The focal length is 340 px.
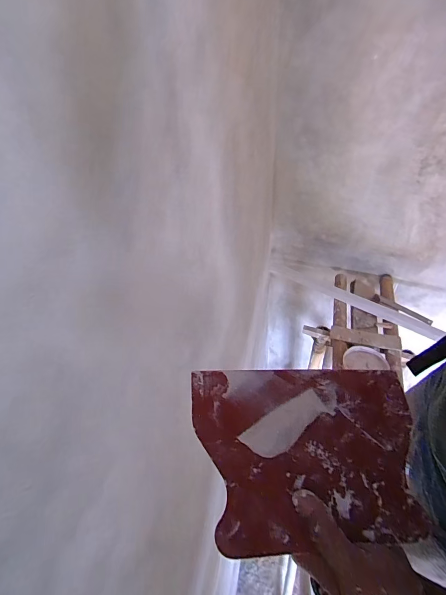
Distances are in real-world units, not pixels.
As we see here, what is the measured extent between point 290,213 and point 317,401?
1579 mm

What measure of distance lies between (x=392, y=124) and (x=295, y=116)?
388 mm

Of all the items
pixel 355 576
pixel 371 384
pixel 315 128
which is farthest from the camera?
pixel 315 128

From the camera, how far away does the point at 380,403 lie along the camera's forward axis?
0.336m

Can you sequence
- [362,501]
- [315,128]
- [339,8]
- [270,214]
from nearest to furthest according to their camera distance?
[362,501]
[339,8]
[315,128]
[270,214]

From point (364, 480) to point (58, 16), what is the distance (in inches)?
16.59

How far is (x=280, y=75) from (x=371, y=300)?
114.2 centimetres

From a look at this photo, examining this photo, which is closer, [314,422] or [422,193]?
[314,422]

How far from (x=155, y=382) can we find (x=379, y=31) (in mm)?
1394

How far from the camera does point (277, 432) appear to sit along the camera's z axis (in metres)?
0.305

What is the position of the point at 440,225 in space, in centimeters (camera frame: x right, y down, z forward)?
(105.0, -34.5, 164.4)

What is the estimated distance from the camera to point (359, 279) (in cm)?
189.9

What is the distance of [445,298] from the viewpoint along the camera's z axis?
1.883 meters

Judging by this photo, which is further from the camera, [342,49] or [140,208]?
[342,49]

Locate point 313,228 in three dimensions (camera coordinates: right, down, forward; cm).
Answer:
(48.3, -36.8, 182.9)

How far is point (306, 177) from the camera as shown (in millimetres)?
1621

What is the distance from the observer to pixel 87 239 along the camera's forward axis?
0.281 metres

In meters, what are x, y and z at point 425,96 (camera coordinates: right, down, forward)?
(0.754, -0.748, 1.267)

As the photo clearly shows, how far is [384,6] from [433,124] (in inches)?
17.93

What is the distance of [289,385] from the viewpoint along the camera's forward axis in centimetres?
32.9

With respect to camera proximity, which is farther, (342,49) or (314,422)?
(342,49)

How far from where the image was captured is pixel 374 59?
1225mm

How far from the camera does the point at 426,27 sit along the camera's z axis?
1122 millimetres
